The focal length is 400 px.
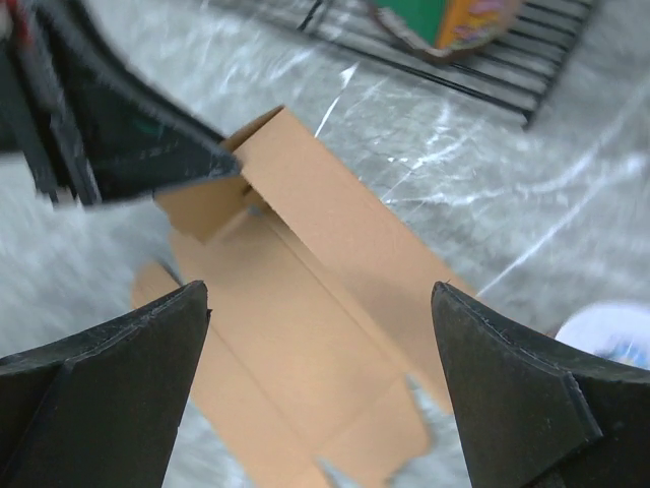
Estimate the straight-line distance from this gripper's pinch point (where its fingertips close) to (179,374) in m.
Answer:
0.055

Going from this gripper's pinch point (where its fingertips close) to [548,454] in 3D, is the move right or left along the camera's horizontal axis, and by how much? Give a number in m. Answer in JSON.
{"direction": "right", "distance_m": 0.043}

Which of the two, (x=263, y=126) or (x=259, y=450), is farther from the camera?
(x=259, y=450)

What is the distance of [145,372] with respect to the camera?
0.100 meters

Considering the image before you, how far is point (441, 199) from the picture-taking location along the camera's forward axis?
1.029 feet

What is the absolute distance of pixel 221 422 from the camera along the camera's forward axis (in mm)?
316

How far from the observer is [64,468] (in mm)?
73

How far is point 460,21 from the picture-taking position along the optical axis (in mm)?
269

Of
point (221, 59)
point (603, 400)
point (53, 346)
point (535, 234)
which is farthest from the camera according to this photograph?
point (221, 59)

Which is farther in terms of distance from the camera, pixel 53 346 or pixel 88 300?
pixel 88 300

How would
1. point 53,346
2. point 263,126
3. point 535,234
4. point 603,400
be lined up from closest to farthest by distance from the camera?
1. point 603,400
2. point 53,346
3. point 263,126
4. point 535,234

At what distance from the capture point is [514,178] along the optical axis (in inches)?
12.01

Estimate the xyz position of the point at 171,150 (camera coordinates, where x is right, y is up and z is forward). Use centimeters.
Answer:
(-9.1, 5.1, 22.4)

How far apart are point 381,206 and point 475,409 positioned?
142mm

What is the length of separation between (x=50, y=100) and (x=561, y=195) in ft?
1.065

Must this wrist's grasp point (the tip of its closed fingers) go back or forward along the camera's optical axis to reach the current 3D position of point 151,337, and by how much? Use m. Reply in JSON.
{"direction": "back", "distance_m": 0.046}

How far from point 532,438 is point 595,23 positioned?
361mm

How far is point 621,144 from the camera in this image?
294 mm

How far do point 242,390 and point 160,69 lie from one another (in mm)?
317

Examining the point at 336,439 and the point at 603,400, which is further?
the point at 336,439

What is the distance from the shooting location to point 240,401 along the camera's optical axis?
316 mm

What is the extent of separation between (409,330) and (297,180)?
109mm

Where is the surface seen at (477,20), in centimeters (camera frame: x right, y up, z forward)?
(9.9, 15.0, 26.9)

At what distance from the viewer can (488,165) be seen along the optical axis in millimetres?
311

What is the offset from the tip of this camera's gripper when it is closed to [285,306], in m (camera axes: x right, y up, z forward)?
(-0.032, -0.034, 0.174)

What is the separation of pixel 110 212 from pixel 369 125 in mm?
255

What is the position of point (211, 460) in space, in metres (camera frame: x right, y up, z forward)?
(-0.095, -0.172, 0.312)
